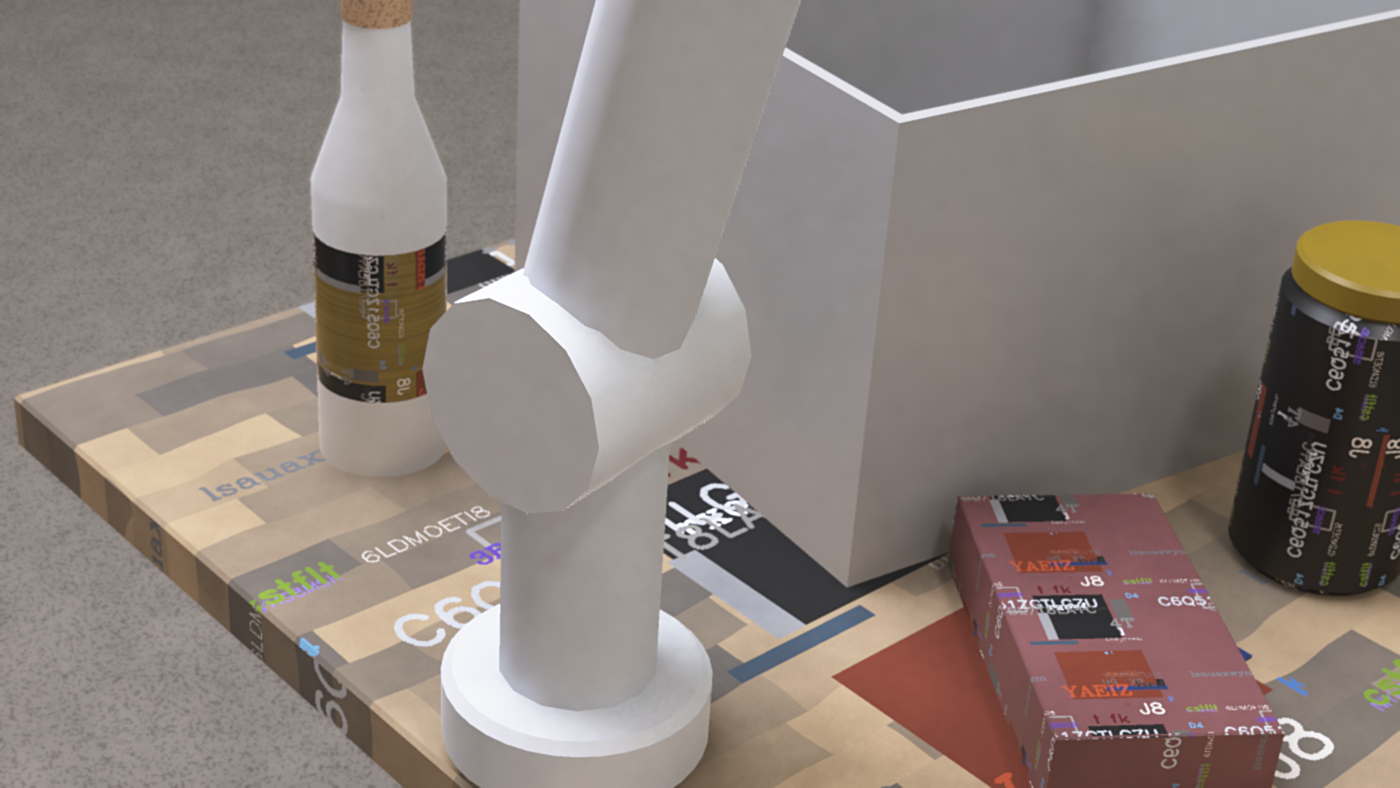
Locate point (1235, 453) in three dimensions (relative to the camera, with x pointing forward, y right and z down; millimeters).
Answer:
(1074, 265, 29)

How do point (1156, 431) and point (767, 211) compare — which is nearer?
point (767, 211)

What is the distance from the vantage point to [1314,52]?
0.967 metres

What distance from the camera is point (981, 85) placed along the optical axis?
4.199 feet

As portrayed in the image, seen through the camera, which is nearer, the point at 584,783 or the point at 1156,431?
the point at 584,783

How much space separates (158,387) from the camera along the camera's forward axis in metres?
1.068

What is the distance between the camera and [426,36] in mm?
3491

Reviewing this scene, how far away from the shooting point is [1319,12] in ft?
3.812

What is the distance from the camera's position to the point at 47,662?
6.673 ft

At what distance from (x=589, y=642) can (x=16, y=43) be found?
2.831 meters

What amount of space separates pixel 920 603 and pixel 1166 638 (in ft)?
0.390

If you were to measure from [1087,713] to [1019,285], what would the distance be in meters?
0.197

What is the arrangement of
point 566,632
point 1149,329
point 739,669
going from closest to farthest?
1. point 566,632
2. point 739,669
3. point 1149,329

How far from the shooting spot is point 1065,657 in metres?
0.855

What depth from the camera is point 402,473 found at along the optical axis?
1011 mm

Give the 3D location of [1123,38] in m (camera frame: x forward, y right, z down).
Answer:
(1.291, 0.252, -0.211)

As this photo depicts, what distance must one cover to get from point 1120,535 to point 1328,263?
144mm
